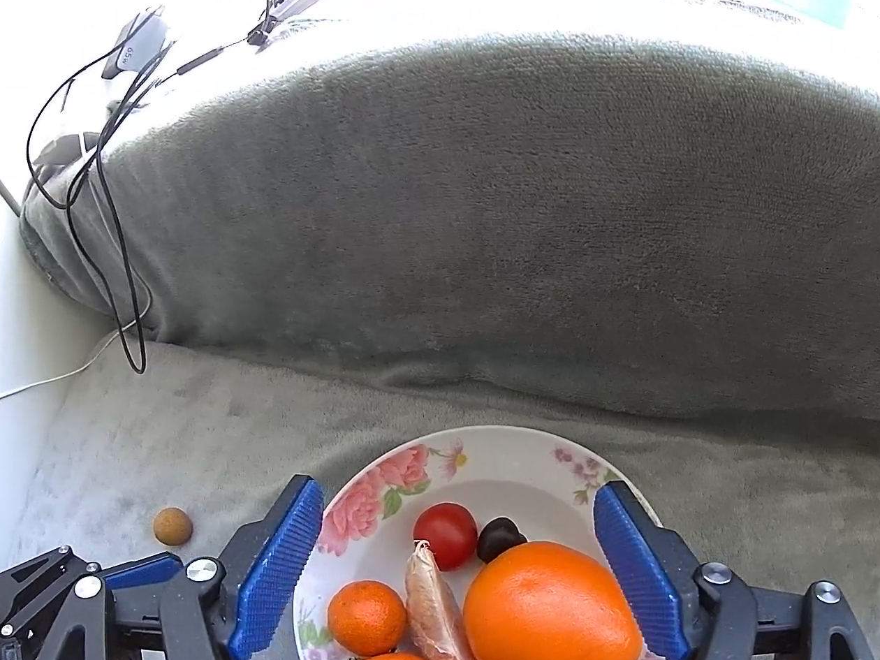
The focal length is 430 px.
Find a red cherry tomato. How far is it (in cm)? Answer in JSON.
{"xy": [450, 533], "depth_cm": 18.9}
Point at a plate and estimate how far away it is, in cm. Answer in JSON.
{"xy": [540, 480], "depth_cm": 20.4}
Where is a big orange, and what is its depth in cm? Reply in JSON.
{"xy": [551, 628], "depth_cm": 13.0}
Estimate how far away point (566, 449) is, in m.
0.199
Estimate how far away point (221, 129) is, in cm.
14.7
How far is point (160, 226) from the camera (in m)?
0.221
